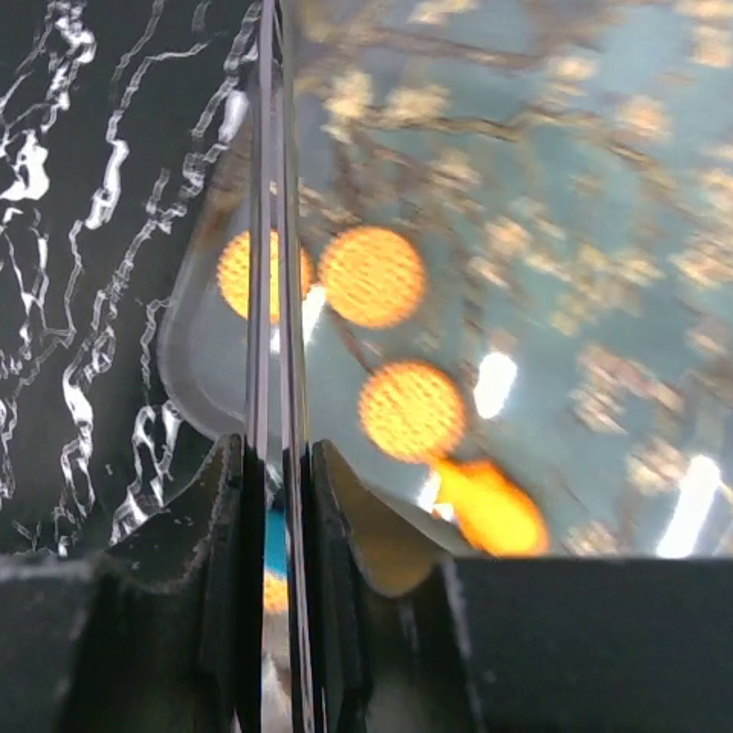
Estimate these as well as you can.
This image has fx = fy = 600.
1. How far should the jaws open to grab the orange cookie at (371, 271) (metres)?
0.050 metres.
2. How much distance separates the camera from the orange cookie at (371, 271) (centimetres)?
28.8 centimetres.
